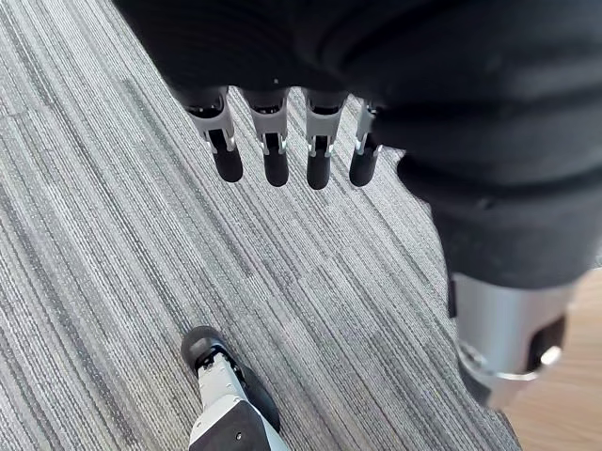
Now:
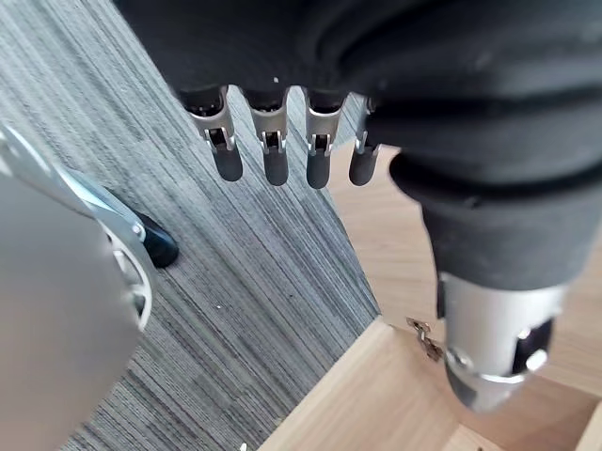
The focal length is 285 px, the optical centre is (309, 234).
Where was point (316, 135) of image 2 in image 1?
on the gripper
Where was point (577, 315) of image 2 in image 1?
out of view
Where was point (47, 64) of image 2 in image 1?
[167, 199]
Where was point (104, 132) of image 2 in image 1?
[213, 270]
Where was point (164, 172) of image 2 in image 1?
[270, 314]
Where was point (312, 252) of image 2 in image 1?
[446, 423]
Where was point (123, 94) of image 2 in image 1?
[237, 227]
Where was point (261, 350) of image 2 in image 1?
out of view
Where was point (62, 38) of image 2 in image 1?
[185, 174]
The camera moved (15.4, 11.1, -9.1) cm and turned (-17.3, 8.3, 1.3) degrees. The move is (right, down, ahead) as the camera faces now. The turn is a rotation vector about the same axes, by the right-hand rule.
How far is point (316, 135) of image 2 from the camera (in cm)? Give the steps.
Match in image 1: it moves with the camera, so can't triangulate
Depth by eye ≈ 15.1 cm
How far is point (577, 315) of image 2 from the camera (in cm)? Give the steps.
Match in image 1: out of view, so can't triangulate
Depth by eye ≈ 32.6 cm
